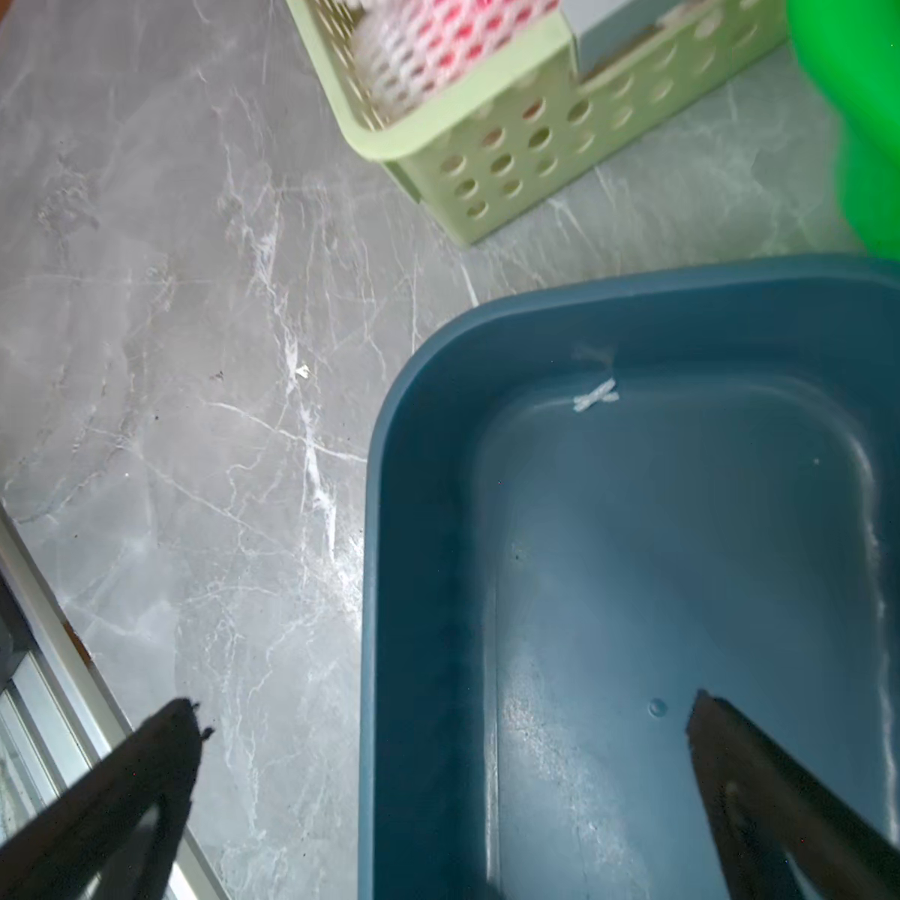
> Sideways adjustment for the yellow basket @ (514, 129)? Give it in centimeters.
right: 2.1 cm
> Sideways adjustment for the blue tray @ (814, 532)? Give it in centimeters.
right: 12.3 cm
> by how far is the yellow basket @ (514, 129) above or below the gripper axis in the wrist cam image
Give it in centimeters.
up: 9.9 cm
